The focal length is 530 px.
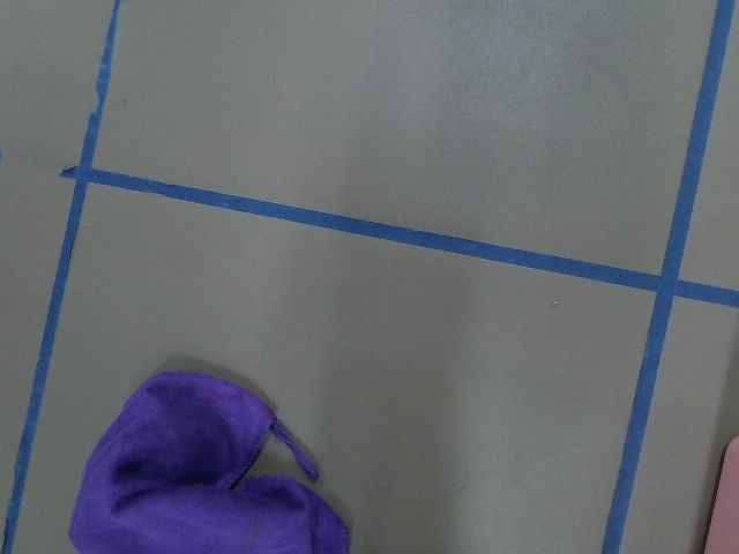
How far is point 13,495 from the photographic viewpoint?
0.39 meters

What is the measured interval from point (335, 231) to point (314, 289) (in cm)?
4.1

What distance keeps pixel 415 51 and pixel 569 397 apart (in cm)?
24.4

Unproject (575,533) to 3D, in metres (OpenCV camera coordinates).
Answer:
(0.126, 0.160, 0.329)

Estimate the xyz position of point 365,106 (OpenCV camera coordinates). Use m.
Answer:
(-0.004, -0.113, 0.357)

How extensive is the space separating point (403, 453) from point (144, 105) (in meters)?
0.30

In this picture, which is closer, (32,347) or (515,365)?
(515,365)

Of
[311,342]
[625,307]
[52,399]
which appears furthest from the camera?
[52,399]

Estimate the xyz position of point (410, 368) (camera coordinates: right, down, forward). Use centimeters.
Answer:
(2.6, 6.1, 34.8)

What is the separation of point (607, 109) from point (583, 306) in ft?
0.41

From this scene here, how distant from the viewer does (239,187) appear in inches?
14.54

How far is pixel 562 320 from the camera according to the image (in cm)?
33.3

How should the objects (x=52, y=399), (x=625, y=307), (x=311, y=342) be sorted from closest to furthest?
(x=625, y=307) → (x=311, y=342) → (x=52, y=399)

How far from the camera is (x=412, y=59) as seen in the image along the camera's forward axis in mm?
353

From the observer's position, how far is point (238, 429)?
0.36 m

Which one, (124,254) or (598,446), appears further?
(124,254)

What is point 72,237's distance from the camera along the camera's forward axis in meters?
0.39

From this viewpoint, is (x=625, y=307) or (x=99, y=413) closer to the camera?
(x=625, y=307)

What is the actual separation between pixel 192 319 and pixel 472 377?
196 millimetres

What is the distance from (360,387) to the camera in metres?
0.35

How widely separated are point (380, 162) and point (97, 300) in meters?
0.23

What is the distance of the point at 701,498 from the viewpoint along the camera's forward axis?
31.8 centimetres

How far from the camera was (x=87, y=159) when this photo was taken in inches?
15.29
